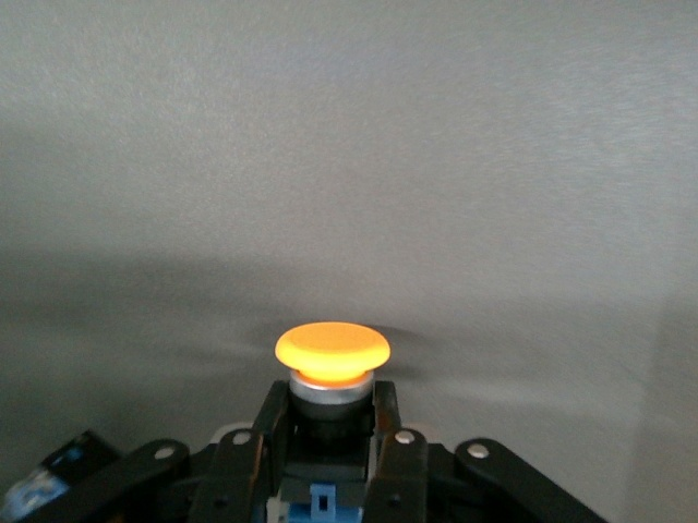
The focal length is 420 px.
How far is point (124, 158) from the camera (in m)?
0.18
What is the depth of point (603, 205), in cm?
17.0
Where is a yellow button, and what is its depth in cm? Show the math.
Pixel: (333, 353)
Edges: (276, 354), (389, 354)
Apparent size = 389 − 276 = 113 px
True size ≈ 3.9 cm
Depth = focal length × true size / apparent size = 420 × 3.9 / 113 = 14.5 cm
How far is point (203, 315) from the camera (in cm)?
18.4
